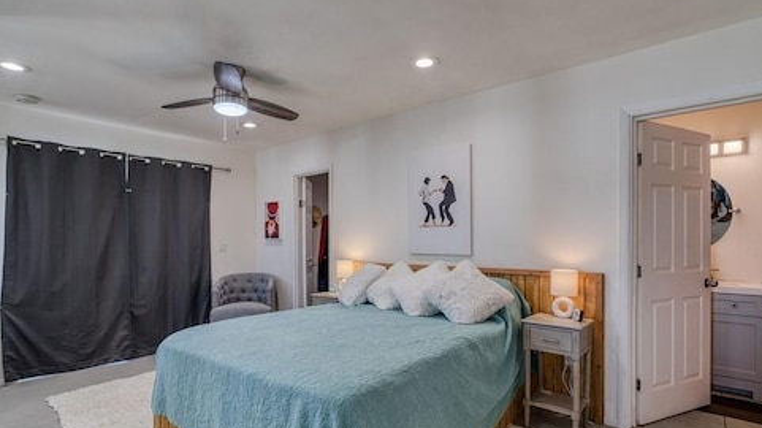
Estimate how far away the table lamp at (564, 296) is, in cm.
290.6
